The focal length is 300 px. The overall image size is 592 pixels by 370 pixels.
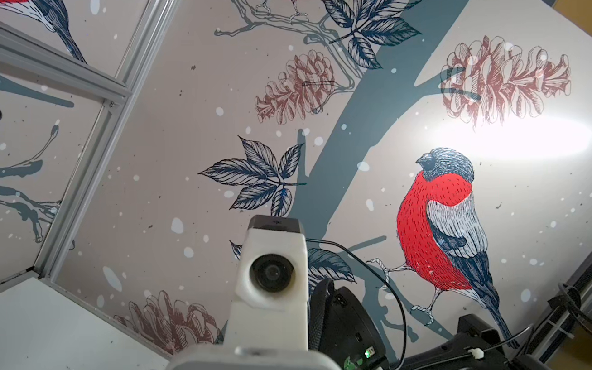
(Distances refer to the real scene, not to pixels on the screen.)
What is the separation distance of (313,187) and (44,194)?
0.543 metres

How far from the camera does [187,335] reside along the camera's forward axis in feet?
2.205

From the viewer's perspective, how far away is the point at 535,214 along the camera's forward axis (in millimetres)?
697

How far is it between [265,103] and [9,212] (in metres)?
0.511

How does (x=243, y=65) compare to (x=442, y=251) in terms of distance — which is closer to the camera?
(x=243, y=65)

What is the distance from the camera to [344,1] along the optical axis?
0.624 meters

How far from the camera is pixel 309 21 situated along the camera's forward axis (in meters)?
0.624

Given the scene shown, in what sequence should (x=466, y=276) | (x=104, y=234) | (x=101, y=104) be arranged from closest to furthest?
1. (x=101, y=104)
2. (x=104, y=234)
3. (x=466, y=276)

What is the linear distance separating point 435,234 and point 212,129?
0.511 metres

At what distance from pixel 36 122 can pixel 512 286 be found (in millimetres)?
965

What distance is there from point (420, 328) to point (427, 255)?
159mm

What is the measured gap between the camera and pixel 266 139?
637 mm

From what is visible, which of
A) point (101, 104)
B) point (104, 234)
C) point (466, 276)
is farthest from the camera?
point (466, 276)

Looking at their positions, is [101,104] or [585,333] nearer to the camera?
[101,104]

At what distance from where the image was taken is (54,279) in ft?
2.073

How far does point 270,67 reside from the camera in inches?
24.67

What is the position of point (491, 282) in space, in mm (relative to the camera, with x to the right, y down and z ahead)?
(409, 198, 708)

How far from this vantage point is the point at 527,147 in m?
0.679

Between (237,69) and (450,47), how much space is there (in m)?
0.406

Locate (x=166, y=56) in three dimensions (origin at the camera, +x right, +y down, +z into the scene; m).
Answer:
(-0.269, -0.248, 0.618)

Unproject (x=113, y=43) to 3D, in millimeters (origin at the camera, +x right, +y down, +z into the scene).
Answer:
(-340, -245, 542)

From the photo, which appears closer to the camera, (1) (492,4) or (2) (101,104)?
(2) (101,104)

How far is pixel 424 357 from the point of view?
1.038ft
